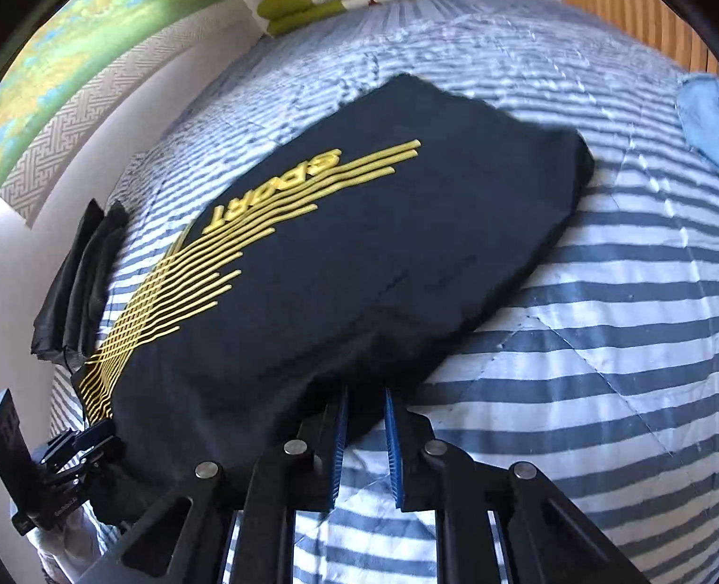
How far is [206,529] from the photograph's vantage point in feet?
0.140

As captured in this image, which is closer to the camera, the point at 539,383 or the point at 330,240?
the point at 539,383

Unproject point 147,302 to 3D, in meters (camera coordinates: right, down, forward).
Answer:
(-0.216, 0.006, 0.240)

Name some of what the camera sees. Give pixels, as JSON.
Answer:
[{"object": "blue denim garment", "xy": [707, 112]}]

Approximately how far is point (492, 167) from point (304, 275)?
0.436 feet

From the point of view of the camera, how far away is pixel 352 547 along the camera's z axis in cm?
9.8

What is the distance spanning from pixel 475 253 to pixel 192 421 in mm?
204

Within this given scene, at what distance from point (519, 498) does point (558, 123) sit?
0.233m

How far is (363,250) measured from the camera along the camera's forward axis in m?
0.163

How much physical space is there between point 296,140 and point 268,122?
10.8 centimetres

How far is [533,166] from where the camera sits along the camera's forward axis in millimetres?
143

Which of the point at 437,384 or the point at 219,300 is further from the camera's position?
the point at 219,300

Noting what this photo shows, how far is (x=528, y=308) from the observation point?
0.118 m

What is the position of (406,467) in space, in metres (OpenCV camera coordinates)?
(0.013, 0.048, 0.068)

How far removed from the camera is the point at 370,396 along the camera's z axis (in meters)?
0.127

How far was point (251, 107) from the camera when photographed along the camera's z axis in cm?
37.2

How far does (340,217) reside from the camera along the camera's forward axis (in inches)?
7.00

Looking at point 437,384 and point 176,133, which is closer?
point 437,384
